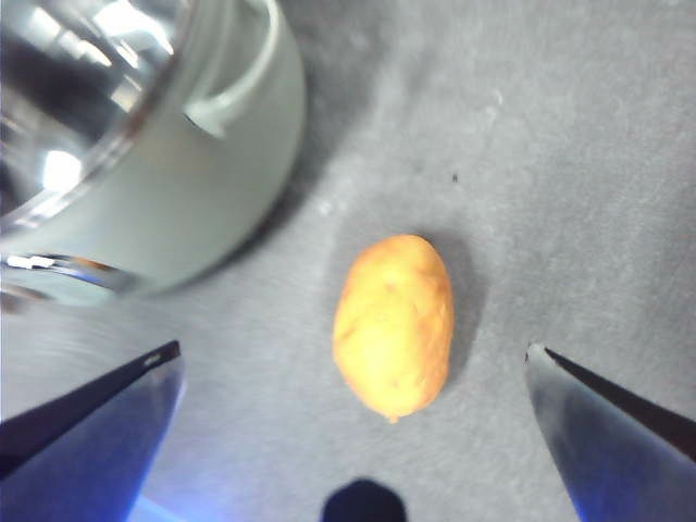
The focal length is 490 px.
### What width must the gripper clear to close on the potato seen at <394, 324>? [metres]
Just about 0.062m.

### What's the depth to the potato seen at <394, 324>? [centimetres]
The depth is 23.5cm.

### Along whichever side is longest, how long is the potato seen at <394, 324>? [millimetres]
Approximately 94mm.

